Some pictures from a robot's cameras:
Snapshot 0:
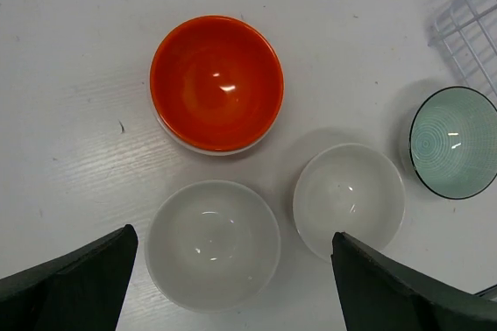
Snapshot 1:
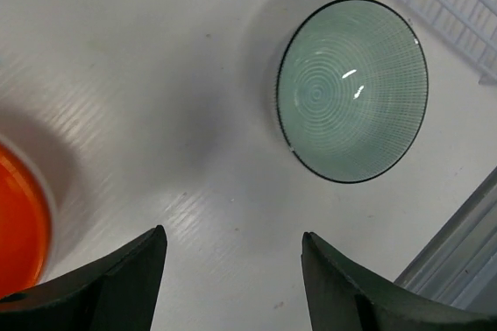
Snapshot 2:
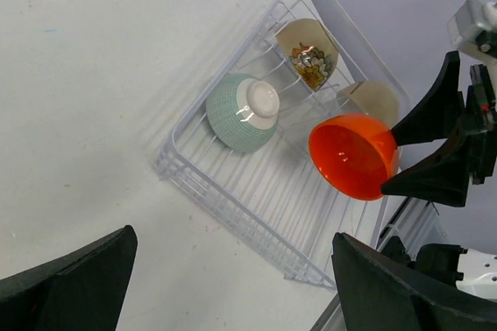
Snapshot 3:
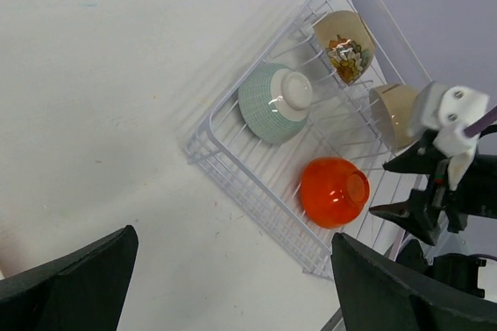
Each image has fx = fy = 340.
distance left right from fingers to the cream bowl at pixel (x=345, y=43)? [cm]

right 14

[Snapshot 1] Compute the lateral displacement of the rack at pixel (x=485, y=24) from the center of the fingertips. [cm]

right 22

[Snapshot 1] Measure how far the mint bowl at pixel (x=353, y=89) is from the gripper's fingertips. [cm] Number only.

19

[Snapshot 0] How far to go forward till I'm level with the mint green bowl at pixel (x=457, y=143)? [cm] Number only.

22

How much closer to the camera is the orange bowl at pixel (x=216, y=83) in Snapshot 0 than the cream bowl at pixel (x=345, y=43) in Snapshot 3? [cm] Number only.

17

